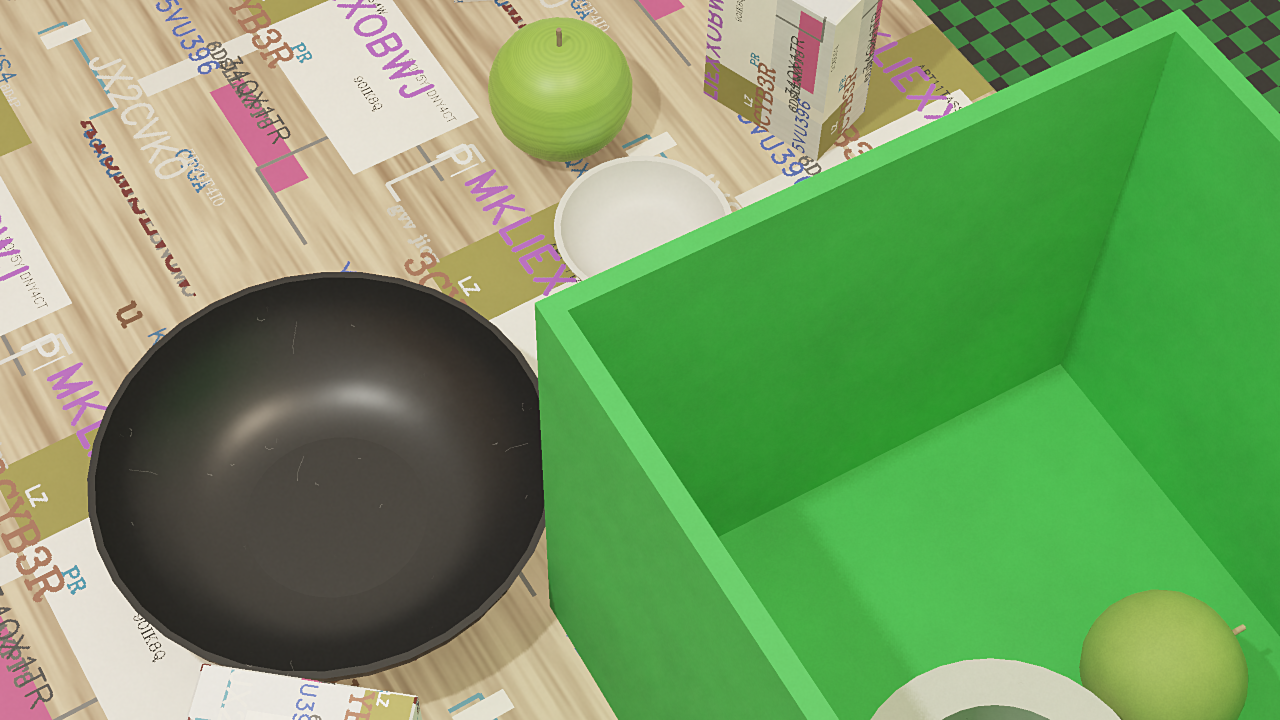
| the surface at <967, 464> depth | 872 mm. |
| the bowl @ <320, 476> → the surface at <945, 397> length | 267 mm. |
| the bowl @ <320, 476> distance to camera | 863 mm. |
| distance from camera to the surface at <1073, 110> | 724 mm. |
